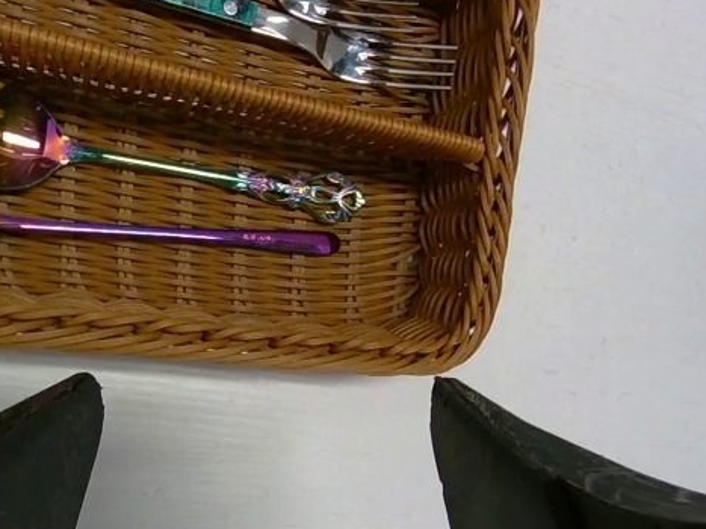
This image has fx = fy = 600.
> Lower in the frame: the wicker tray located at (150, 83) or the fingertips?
The fingertips are lower in the frame.
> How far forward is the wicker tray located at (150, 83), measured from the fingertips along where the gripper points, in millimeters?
Roughly 131 mm.
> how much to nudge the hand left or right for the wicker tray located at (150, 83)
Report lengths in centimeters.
Roughly 4.7 cm left for the wicker tray located at (150, 83).
